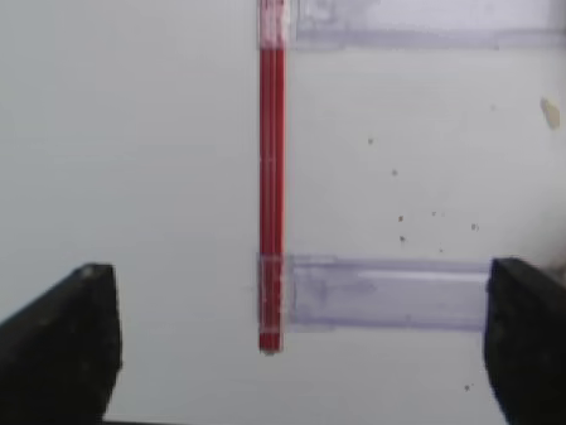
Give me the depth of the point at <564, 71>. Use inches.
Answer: Roughly 10 in
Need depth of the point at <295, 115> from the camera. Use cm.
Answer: Roughly 28 cm
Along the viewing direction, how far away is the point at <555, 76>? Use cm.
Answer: Roughly 26 cm
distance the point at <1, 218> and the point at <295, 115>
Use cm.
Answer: Roughly 15 cm
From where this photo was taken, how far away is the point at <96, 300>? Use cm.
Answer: Roughly 11 cm
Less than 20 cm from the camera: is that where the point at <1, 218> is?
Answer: No
